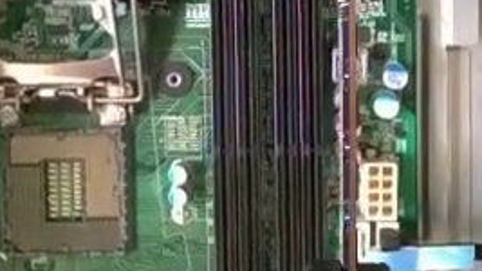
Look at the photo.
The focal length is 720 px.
Suppose a light puff of air blows the open processor socket slightly toward the camera's right. Do the open processor socket and the white connector end up closer together or further apart?
Answer: Closer together.
Reading the scene right to left like a line of text, which comes first, the open processor socket or the white connector?
Answer: The white connector.
